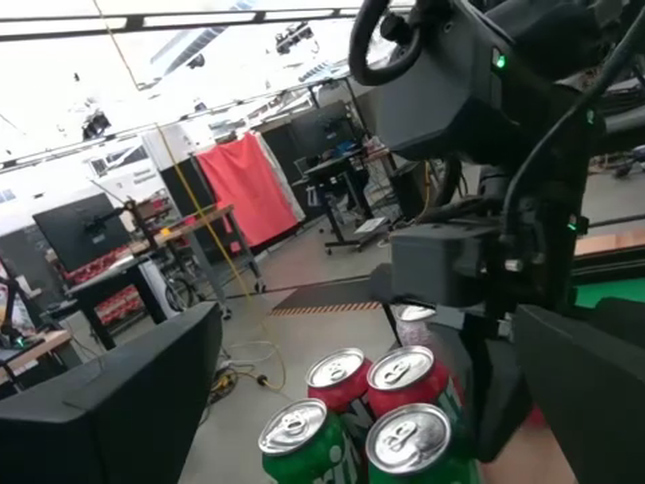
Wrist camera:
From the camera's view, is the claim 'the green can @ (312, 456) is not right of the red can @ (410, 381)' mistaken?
no
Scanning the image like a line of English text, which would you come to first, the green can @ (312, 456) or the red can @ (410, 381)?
the green can
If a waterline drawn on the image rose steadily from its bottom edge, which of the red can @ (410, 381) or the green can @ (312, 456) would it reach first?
the green can
